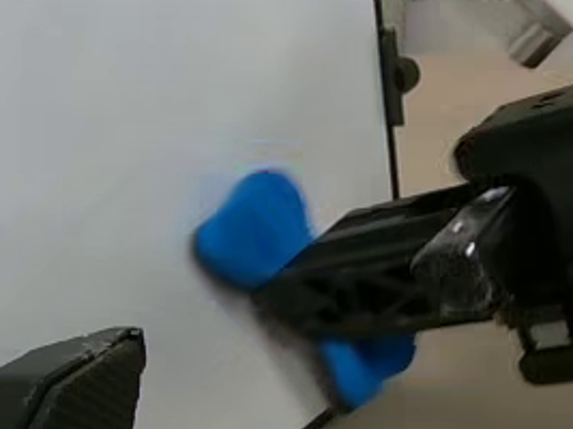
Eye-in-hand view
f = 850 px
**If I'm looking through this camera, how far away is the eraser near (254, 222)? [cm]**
Looks like 21.2 cm.

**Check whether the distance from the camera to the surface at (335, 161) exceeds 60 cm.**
nope

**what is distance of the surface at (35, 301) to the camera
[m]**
I'd estimate 0.172 m.

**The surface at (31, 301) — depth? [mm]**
171 mm, roughly.

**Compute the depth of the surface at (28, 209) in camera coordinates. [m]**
0.171 m.

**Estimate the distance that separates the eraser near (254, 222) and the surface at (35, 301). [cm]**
Looks like 6.0 cm.

